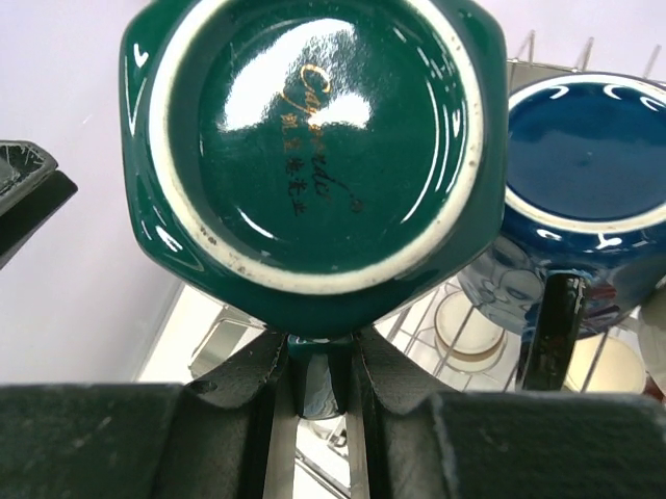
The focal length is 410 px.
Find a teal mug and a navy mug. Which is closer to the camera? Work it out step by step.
Teal mug: at (315, 145), depth ≈ 8.3 cm
Navy mug: at (577, 257), depth ≈ 12.9 cm
Comparison: 8.3 < 12.9
Closer: teal mug
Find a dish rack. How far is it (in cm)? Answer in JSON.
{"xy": [408, 327], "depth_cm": 55.7}
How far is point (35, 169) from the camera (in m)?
0.150
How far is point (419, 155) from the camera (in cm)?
8.2
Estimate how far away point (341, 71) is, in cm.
8.2
